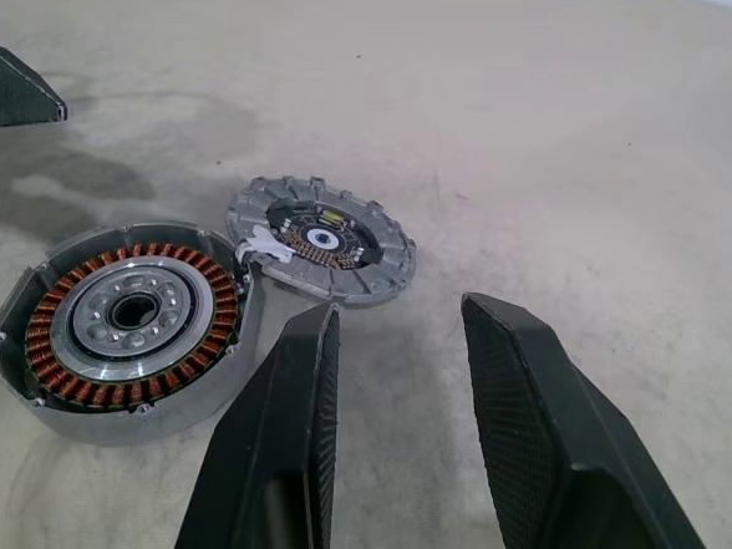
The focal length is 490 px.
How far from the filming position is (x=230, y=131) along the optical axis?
28.0 centimetres

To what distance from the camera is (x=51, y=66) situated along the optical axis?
0.306 m

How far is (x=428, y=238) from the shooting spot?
0.235 metres

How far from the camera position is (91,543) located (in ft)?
0.426

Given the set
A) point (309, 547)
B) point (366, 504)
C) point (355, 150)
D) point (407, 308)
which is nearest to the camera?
point (309, 547)

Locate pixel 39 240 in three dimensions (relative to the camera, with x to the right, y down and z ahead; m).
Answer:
(-0.140, -0.014, 0.205)

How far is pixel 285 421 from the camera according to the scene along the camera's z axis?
6.5 centimetres

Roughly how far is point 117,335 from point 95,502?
4.7 cm

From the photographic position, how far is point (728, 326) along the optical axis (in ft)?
0.726

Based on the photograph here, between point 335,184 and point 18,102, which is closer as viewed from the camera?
point 18,102

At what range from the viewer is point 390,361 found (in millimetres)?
184

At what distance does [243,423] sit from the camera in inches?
2.58

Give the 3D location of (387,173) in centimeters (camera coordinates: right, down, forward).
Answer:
(1.2, -5.5, 26.8)

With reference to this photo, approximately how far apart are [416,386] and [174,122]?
209 millimetres

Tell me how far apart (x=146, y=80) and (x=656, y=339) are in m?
0.319

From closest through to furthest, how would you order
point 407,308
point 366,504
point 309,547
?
point 309,547 → point 366,504 → point 407,308

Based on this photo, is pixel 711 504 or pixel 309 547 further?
pixel 711 504

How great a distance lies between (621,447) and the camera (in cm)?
6.1

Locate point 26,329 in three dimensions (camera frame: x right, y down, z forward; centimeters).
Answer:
(-10.8, 1.8, 15.3)

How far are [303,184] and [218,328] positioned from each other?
0.095 m

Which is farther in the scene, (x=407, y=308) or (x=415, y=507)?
(x=407, y=308)

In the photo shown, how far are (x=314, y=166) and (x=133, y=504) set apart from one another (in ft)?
0.600
